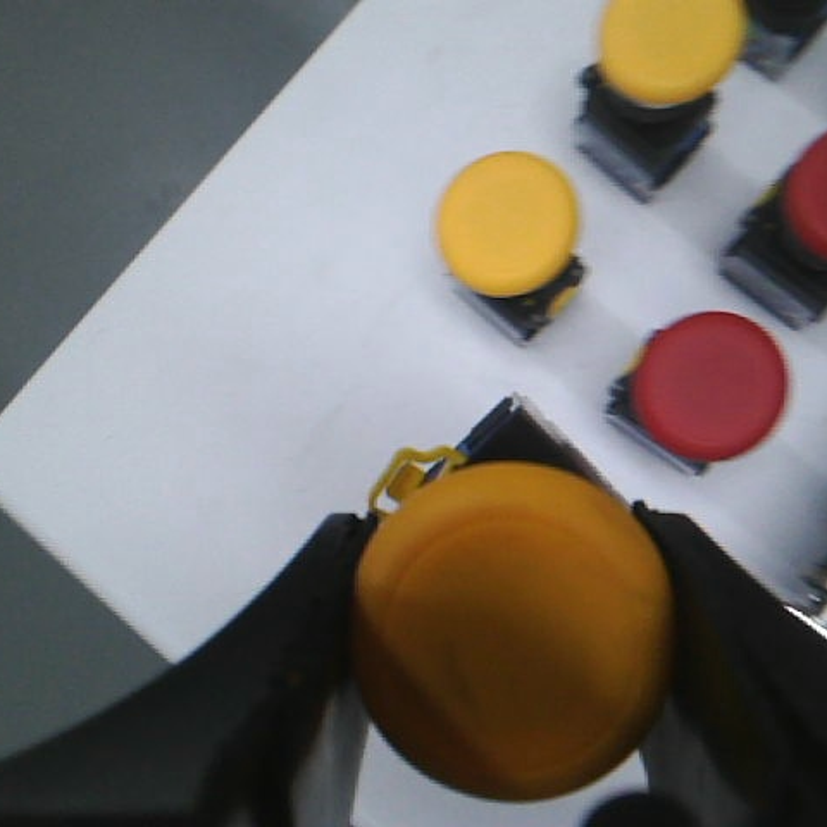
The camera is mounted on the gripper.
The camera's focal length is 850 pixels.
<question>In the real world, how wide is the red button at 708,383?
[A] 35 millimetres [B] 79 millimetres [C] 53 millimetres [D] 24 millimetres</question>
<answer>A</answer>
<question>Distance of the red button at 708,383 from the lens?
[A] 210 millimetres [B] 142 millimetres [C] 96 millimetres [D] 311 millimetres</question>
<answer>A</answer>
